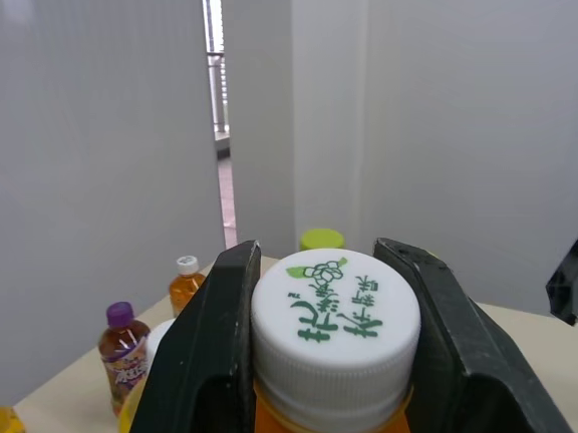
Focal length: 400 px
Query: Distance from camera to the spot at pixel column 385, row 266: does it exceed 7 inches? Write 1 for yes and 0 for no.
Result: 0
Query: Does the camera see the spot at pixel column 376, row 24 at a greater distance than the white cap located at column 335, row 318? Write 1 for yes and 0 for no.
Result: 1
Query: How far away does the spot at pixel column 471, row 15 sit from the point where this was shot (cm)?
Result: 82.9 centimeters
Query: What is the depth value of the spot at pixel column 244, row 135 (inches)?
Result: 38.1 inches
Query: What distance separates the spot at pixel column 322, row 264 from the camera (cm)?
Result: 8.3 centimeters
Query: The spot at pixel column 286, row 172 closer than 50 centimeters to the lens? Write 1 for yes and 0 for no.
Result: 0
